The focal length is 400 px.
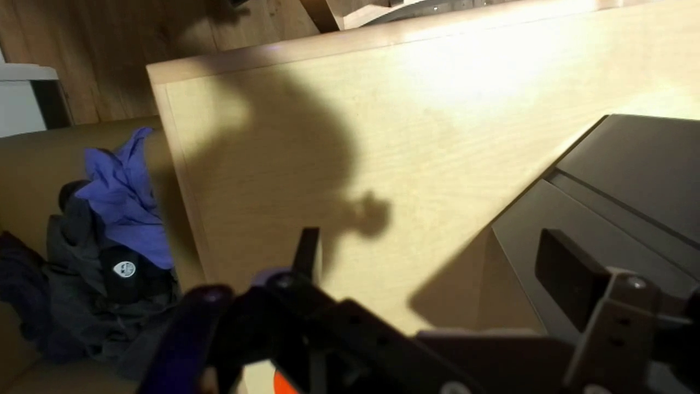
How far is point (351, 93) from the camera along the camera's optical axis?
47.6cm

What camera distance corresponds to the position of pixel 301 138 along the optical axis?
19.49 inches

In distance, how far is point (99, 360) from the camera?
815 mm

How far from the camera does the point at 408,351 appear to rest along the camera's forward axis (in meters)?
0.080

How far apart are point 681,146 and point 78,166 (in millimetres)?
1002

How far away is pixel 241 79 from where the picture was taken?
0.480 meters

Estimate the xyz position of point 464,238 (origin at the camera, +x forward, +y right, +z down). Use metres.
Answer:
(0.516, 0.143, 0.052)

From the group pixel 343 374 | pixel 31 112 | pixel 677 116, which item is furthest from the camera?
pixel 31 112

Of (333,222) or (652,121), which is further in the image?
(333,222)

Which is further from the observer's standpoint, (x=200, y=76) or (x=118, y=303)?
(x=118, y=303)

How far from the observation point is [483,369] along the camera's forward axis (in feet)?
0.280

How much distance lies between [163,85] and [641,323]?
0.521 m

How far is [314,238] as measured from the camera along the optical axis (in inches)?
5.65

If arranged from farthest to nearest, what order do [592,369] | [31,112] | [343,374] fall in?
[31,112]
[343,374]
[592,369]

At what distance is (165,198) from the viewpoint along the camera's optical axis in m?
0.586

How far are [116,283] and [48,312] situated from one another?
0.244 m

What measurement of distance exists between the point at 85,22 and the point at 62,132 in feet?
1.470

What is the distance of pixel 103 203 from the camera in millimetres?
711

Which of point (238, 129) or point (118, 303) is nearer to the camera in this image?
point (238, 129)

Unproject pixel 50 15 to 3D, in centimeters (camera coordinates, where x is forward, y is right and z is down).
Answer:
(116.1, -87.5, -52.6)

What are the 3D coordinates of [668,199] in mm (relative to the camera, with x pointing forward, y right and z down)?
(289, 227, 1)

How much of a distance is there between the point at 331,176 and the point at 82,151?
0.655 metres

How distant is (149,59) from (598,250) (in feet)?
4.101
